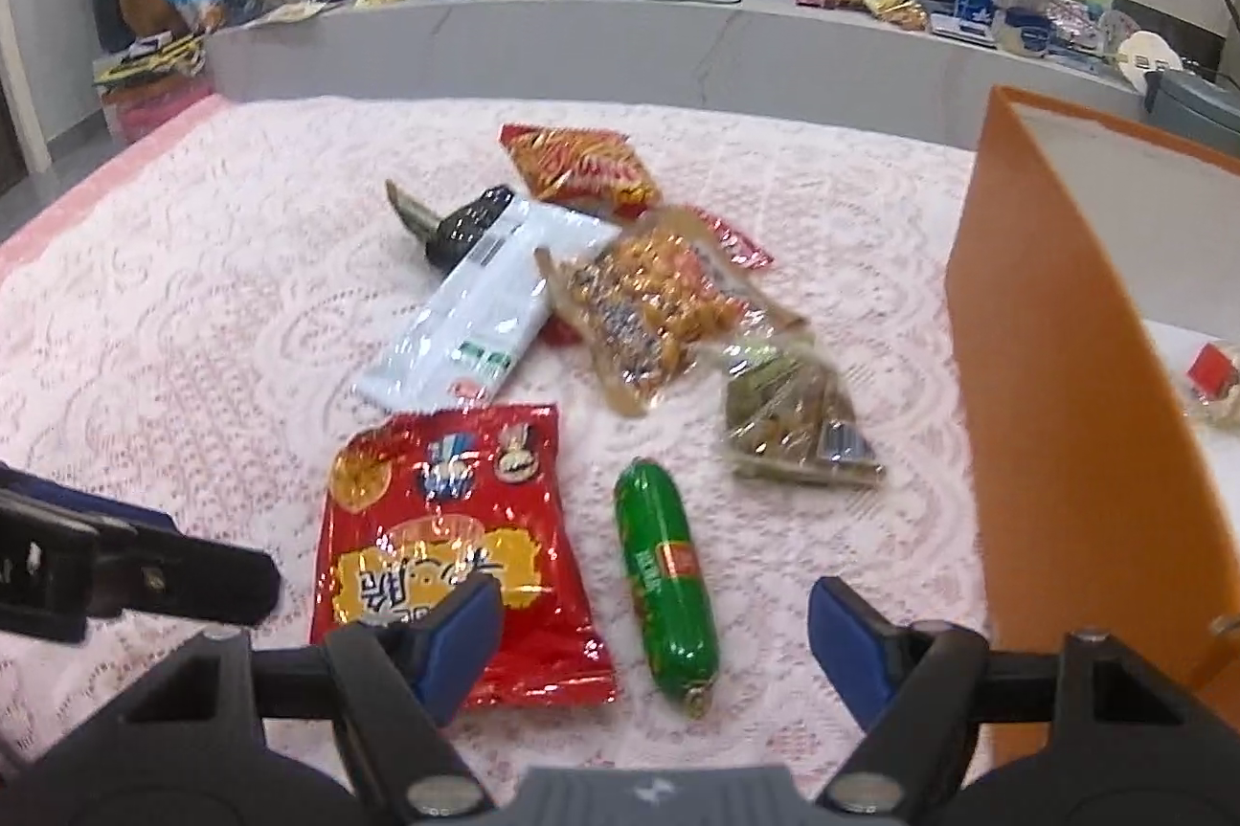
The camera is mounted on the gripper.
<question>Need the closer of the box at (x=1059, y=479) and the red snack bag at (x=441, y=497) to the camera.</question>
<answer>box</answer>
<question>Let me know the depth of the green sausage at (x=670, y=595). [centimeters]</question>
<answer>20.6</answer>
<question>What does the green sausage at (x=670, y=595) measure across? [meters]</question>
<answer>0.022</answer>
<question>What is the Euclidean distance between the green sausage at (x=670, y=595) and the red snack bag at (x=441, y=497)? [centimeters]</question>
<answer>7.8</answer>
